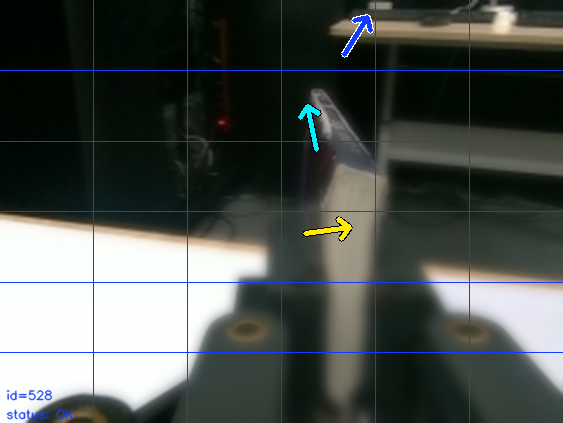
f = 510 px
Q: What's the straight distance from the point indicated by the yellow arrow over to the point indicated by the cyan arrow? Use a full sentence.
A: The distance from the point indicated by the yellow arrow to the point indicated by the cyan arrow is 169 cm.
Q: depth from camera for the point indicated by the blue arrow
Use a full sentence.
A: Looking through the camera, the point indicated by the blue arrow is about 150 cm away.
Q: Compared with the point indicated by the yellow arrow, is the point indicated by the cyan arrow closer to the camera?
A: no
